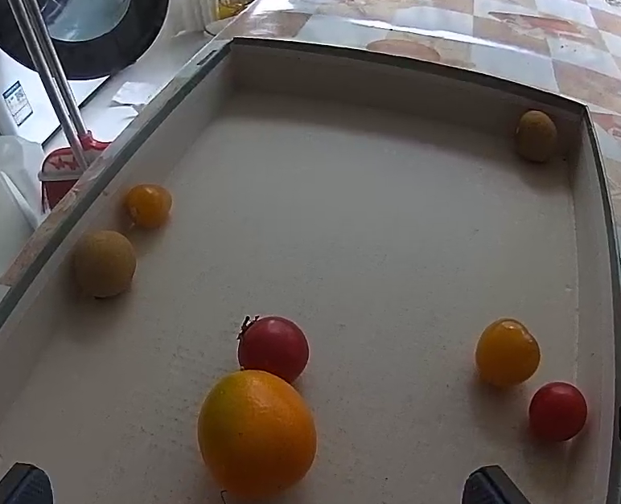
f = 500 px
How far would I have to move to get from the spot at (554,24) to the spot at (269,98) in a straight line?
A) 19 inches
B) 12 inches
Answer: B
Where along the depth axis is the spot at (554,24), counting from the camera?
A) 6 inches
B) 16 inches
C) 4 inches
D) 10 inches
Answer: B
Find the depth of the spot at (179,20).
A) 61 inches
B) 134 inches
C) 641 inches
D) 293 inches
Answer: A
